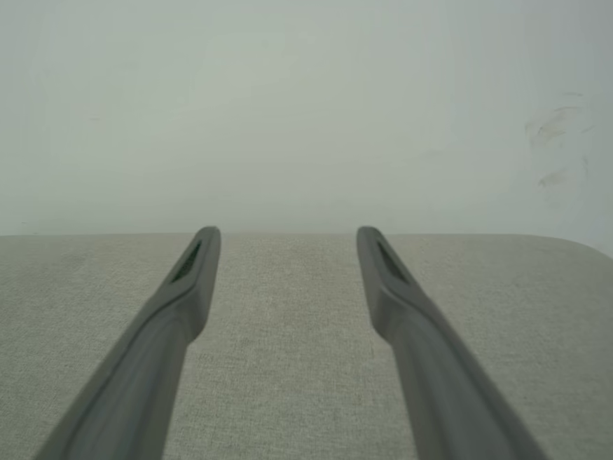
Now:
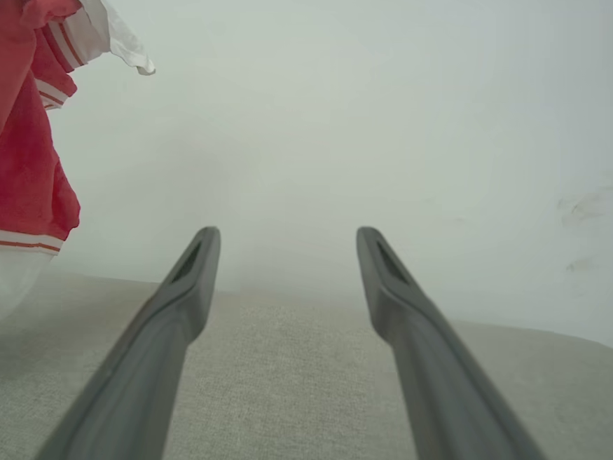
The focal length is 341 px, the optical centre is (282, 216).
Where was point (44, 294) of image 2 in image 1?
[92, 246]
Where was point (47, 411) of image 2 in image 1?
[123, 314]
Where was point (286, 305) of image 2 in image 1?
[294, 234]
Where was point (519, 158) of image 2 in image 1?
[487, 89]
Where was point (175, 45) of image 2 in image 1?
[169, 20]
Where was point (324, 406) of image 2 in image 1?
[330, 290]
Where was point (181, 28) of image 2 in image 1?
[173, 3]
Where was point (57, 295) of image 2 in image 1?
[103, 246]
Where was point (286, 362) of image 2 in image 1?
[298, 268]
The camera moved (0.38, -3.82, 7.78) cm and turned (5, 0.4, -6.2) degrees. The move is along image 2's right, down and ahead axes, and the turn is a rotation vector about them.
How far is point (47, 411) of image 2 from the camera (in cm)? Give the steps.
Same point in image 1: (123, 314)
Lens distortion: too large to triangulate
Depth by eye ≈ 24.6 cm
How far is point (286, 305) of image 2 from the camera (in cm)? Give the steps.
Same point in image 1: (294, 234)
Lens distortion: small
Corrected for the turn = (294, 234) rotated by (-5, -0.4, 6.2) degrees = (288, 265)
Parallax in y = 265 − 305 = -40 px
Pixels from centre = 265 − 216 = 49 px
Depth = (focal length × move down − pixels from centre × move ahead) / parallax = (341 × (-3.82) − 49 × 7.78) / (-40) = (-1302.62 − 381.22) / (-40) = -1683.84 / (-40) = 42.1 cm
